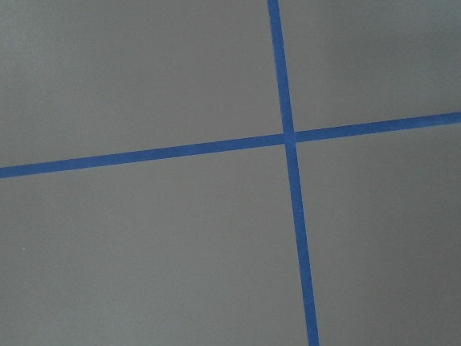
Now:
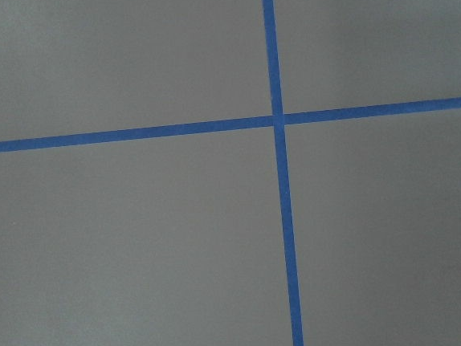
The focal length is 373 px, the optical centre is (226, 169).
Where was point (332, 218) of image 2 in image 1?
[348, 236]
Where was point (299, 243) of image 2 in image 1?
[315, 262]
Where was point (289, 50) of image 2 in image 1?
[298, 68]
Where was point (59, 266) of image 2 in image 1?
[70, 292]
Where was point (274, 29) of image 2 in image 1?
[282, 47]
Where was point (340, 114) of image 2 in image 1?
[351, 130]
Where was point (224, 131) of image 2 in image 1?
[235, 150]
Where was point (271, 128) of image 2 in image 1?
[283, 145]
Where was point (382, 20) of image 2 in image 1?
[391, 35]
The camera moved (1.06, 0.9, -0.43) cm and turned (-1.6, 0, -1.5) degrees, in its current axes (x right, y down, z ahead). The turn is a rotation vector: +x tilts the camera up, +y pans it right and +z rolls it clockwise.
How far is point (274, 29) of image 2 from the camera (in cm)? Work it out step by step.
Same point in image 1: (282, 47)
Lens distortion: small
With the camera's turn undone = (282, 47) rotated by (1.6, 0, 1.5) degrees = (286, 37)
Disparity in x = 286 - 274 = 12 px
Pixels from centre = 286 - 226 = 60 px
Depth = (focal length * move right - pixels from centre * move ahead) / disparity = (373 * 1.06 - 60 * (-0.43)) / 12 = (395.38 - (-25.8)) / 12 = 421.18 / 12 = 35.1 cm
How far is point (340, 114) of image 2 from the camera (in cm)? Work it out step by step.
Same point in image 1: (351, 130)
Lens distortion: small
With the camera's turn undone = (351, 130) rotated by (1.6, 0, 1.5) degrees = (353, 123)
Disparity in x = 353 - 340 = 13 px
Pixels from centre = 353 - 226 = 127 px
Depth = (focal length * move right - pixels from centre * move ahead) / disparity = (373 * 1.06 - 127 * (-0.43)) / 13 = (395.38 - (-54.61)) / 13 = 449.99 / 13 = 34.6 cm
